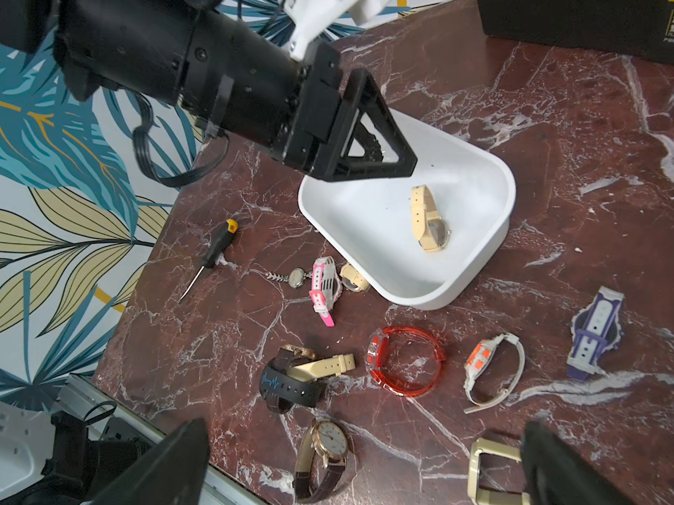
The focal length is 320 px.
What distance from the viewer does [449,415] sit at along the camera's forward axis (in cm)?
29.6

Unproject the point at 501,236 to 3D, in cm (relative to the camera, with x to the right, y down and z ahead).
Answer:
(16.3, -1.5, 30.9)

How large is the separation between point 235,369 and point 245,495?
13.9 centimetres

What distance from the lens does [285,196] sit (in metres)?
0.54

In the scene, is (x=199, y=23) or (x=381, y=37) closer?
(x=199, y=23)

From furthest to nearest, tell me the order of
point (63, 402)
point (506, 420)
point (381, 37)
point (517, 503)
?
1. point (63, 402)
2. point (381, 37)
3. point (506, 420)
4. point (517, 503)

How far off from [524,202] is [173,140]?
0.78m

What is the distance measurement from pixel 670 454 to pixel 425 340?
0.19 meters

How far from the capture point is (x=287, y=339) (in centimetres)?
42.9

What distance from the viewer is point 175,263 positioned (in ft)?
2.09

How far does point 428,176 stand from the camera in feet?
1.32

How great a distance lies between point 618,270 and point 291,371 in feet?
1.06

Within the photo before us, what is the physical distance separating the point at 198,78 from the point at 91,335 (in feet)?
2.35

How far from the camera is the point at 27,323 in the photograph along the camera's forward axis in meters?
0.62

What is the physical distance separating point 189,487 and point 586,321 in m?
0.27

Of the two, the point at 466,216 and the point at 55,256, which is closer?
the point at 466,216

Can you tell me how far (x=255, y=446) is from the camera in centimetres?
39.2

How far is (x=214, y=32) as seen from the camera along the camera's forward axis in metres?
0.17

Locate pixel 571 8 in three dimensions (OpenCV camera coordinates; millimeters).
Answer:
(253, -245, 331)

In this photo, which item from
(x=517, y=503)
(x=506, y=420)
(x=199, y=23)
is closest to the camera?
(x=199, y=23)

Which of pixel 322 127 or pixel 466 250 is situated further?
pixel 466 250

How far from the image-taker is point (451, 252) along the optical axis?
1.148 ft

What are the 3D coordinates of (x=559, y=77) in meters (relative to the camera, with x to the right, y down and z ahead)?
(0.264, -0.193, 0.366)
